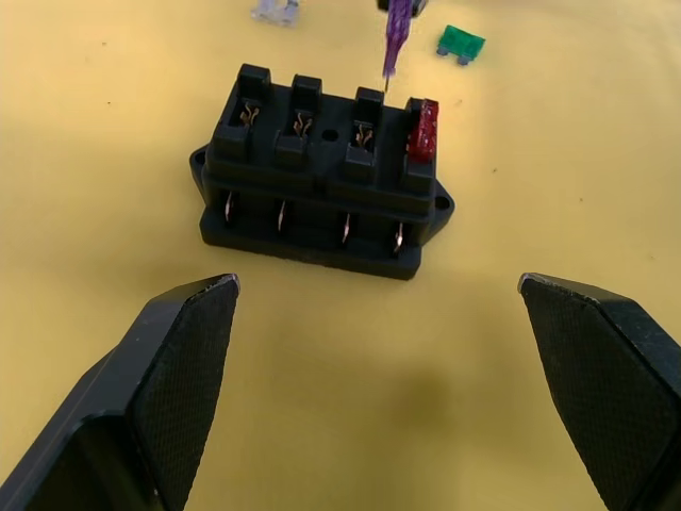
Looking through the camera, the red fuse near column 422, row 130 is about 11.8 cm away.
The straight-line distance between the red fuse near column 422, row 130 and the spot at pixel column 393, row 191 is 1.9 cm.
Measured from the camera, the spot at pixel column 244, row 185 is 11.8 cm away.
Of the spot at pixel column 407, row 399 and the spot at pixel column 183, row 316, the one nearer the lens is the spot at pixel column 183, row 316.
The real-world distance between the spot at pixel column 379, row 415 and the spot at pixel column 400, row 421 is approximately 0.6 cm.
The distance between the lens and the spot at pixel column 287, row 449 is 10.0 cm.
